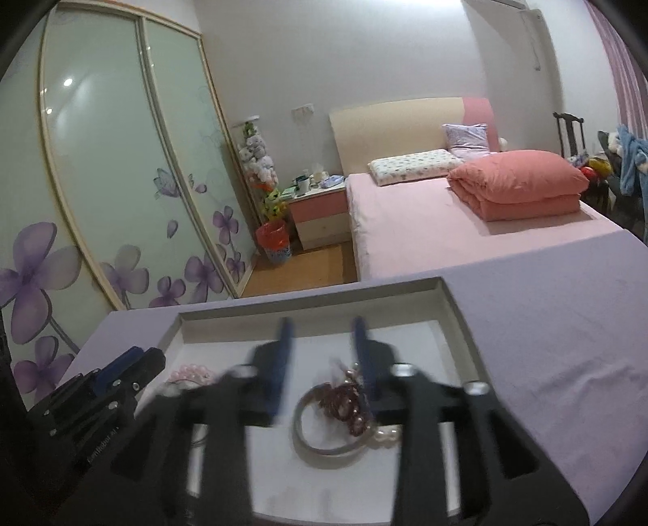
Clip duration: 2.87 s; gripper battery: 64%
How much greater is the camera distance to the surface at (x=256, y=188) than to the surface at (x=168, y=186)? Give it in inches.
30.7 in

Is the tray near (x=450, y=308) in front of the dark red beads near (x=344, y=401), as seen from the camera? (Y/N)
N

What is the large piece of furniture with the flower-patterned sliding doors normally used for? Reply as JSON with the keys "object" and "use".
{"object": "wardrobe", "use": "storing clothes"}

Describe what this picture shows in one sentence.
A gripper reaches over a white tray of bracelets and beads on a lilac-covered surface, in a bedroom with a pink bed and a wardrobe decorated with purple flowers.

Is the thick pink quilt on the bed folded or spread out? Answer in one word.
Folded

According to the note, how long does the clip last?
2.87 seconds

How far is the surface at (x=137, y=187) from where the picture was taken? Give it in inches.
35.8 in

